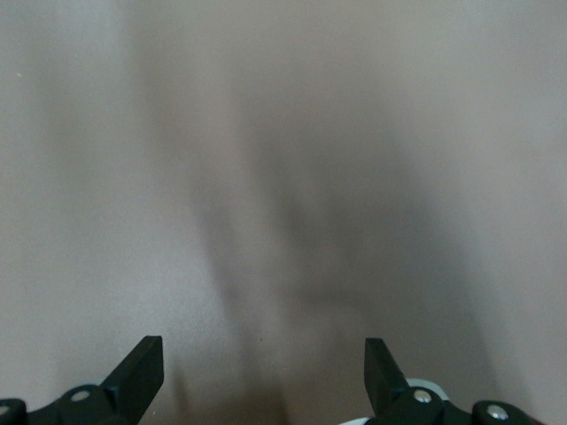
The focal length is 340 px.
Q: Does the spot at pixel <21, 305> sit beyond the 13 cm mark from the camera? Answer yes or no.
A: yes
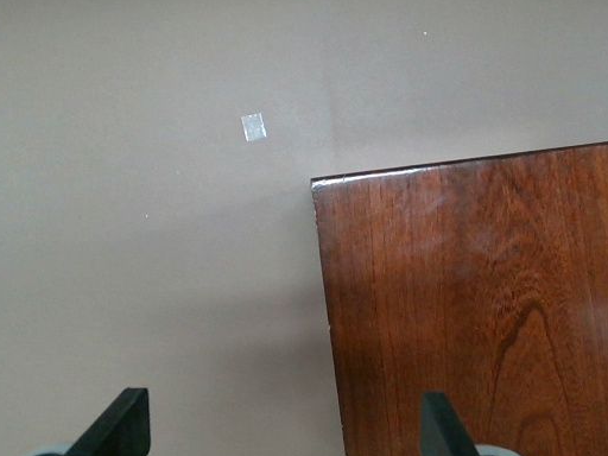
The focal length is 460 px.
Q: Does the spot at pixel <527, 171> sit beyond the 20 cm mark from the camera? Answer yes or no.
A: yes
